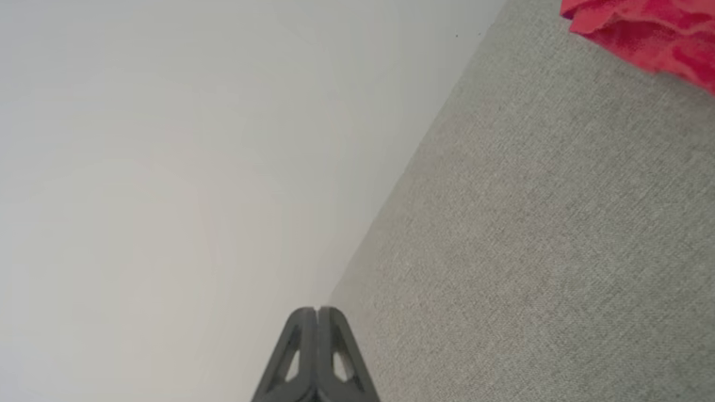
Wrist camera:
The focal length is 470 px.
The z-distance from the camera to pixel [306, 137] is 63.7 centimeters.
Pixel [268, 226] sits 69.8 centimeters from the camera.
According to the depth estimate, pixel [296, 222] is 70.0 centimeters from the camera.
